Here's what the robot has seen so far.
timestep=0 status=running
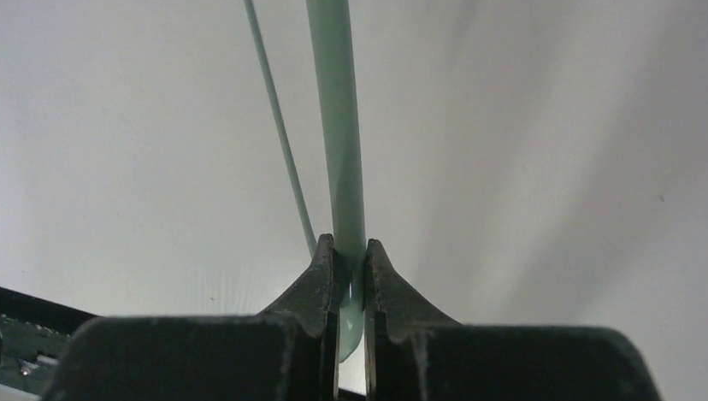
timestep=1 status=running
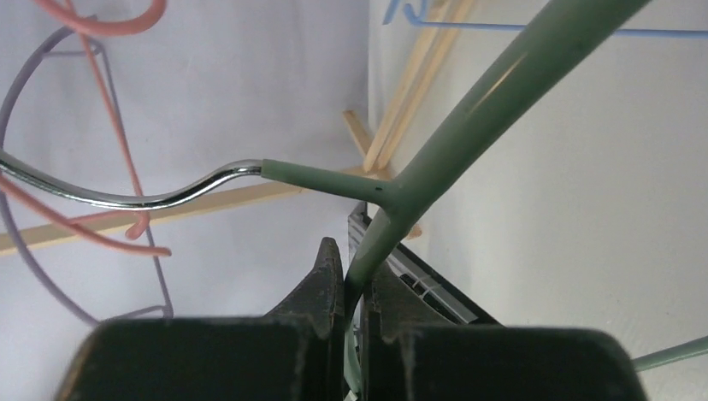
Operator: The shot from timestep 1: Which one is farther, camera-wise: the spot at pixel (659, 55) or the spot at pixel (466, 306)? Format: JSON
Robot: {"estimate": "spot at pixel (466, 306)"}
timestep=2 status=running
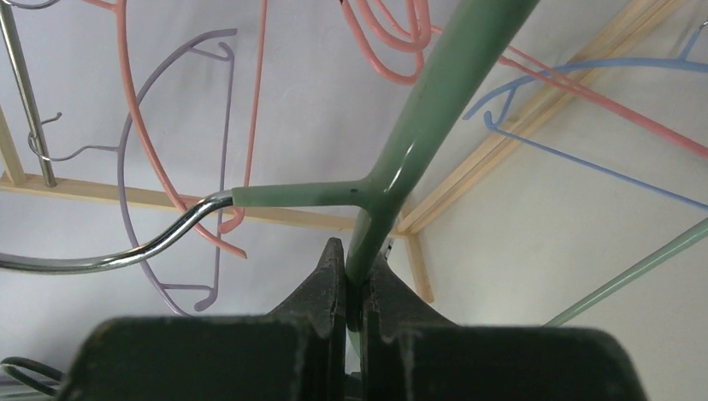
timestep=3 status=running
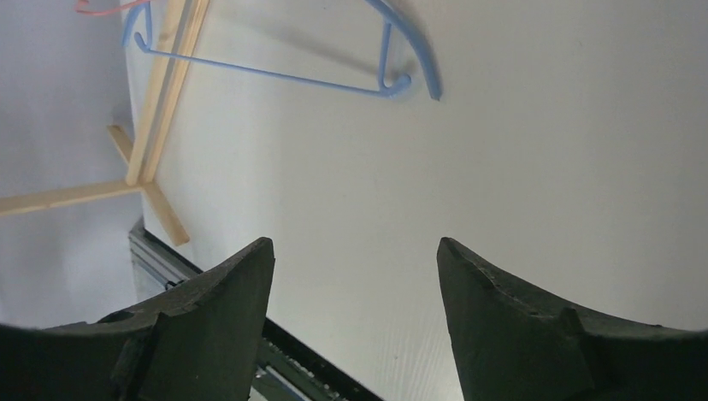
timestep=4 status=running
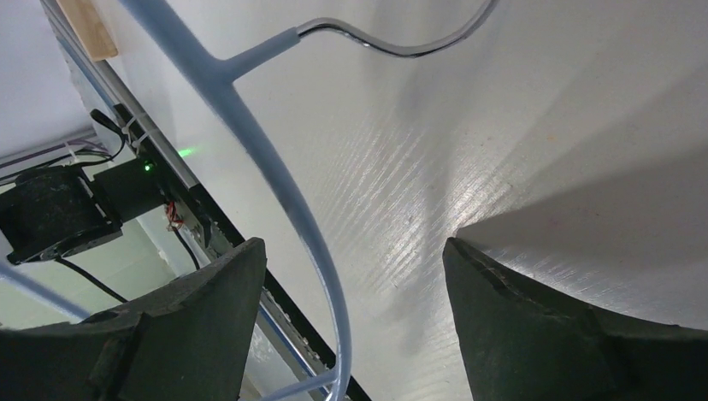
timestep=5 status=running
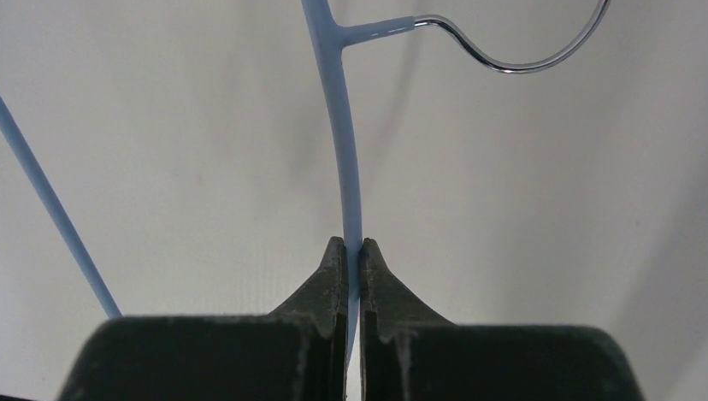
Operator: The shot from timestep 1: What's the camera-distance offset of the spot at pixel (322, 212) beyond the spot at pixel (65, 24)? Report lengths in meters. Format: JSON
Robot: {"estimate_m": 0.305}
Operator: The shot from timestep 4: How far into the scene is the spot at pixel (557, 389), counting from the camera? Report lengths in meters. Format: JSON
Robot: {"estimate_m": 0.066}
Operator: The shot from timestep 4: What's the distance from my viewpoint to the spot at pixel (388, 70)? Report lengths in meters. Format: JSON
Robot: {"estimate_m": 0.130}
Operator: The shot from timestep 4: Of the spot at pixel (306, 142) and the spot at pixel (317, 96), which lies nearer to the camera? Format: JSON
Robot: {"estimate": "spot at pixel (317, 96)"}
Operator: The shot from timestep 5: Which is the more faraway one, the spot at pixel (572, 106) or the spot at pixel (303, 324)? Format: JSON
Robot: {"estimate": "spot at pixel (572, 106)"}
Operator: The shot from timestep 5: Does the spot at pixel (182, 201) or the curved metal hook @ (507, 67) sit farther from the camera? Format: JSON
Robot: {"estimate": "spot at pixel (182, 201)"}
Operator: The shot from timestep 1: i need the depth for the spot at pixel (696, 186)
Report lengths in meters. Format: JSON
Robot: {"estimate_m": 0.258}
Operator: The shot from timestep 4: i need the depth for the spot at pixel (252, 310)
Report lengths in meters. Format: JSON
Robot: {"estimate_m": 0.129}
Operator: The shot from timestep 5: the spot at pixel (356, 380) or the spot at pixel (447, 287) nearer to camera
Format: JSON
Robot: {"estimate": "spot at pixel (356, 380)"}
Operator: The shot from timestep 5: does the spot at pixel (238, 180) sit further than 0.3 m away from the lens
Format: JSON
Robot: {"estimate": false}
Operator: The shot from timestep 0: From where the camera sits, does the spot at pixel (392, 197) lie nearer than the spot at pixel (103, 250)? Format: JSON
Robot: {"estimate": true}
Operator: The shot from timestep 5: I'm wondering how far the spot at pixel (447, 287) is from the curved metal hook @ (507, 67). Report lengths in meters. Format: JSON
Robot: {"estimate_m": 0.151}
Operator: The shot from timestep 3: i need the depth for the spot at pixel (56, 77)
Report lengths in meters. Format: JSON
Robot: {"estimate_m": 0.620}
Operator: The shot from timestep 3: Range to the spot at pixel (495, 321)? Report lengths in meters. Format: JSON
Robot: {"estimate_m": 0.087}
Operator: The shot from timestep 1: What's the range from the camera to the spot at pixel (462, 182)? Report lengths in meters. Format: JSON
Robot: {"estimate_m": 0.475}
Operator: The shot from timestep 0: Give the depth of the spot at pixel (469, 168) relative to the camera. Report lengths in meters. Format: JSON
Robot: {"estimate_m": 0.278}
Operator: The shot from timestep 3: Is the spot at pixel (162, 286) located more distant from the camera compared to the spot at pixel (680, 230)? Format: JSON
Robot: {"estimate": true}
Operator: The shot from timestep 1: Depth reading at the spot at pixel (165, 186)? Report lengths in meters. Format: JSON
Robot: {"estimate_m": 0.615}
